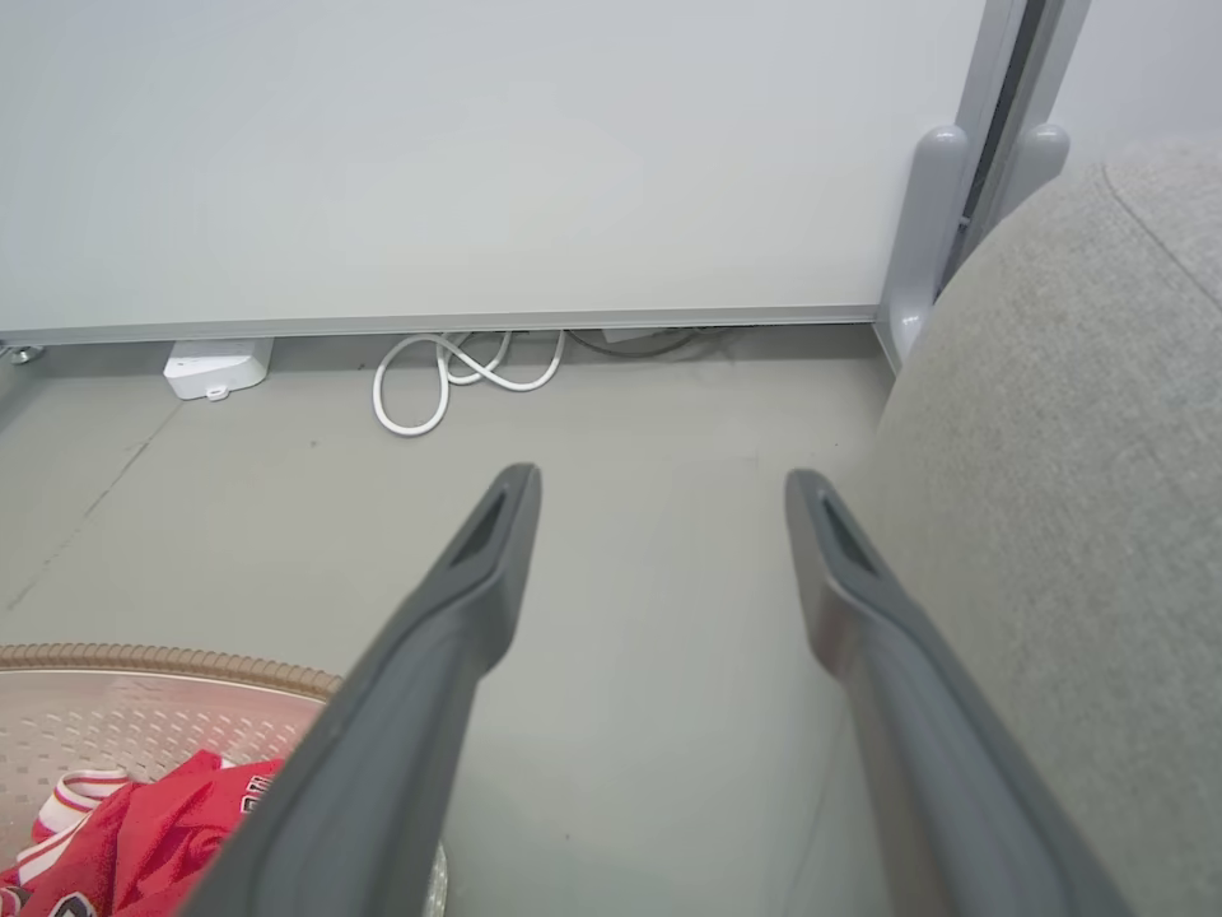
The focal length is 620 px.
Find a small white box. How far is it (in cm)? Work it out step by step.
Position in the image: (218, 371)
Edges: (163, 371), (267, 367)
Apparent span = √((267 - 163)² + (371 - 367)²) = 104 px
True span ≈ 10.3 cm
Distance = focal length · true span / apparent span = 620 · 10.3 / 104 = 61.4 cm
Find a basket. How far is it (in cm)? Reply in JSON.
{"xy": [111, 662], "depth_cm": 28.9}
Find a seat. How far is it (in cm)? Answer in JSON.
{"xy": [1194, 510], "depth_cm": 13.6}
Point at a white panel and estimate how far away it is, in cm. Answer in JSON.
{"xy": [430, 153], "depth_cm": 49.2}
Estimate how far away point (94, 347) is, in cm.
72.5
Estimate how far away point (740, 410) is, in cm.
61.2
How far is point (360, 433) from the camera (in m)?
0.608
